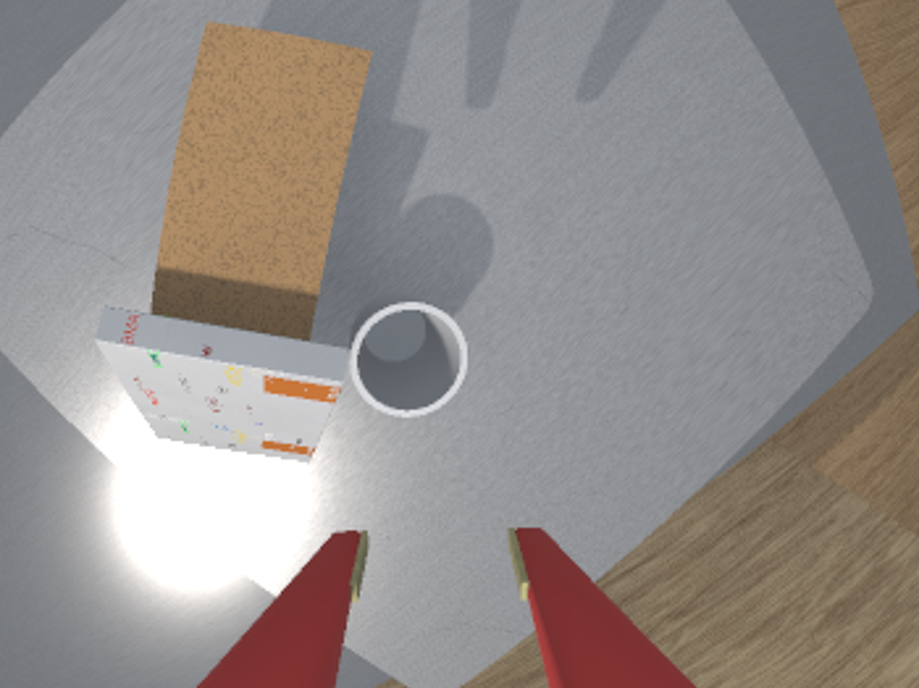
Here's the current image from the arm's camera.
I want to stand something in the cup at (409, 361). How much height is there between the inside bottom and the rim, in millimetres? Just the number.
52
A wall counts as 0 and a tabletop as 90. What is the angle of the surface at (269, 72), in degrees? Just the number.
90
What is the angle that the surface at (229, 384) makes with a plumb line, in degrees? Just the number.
37
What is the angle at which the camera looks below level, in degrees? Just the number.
71
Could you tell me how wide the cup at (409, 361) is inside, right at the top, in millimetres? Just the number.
42
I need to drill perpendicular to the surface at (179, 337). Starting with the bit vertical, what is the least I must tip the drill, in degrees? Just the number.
37
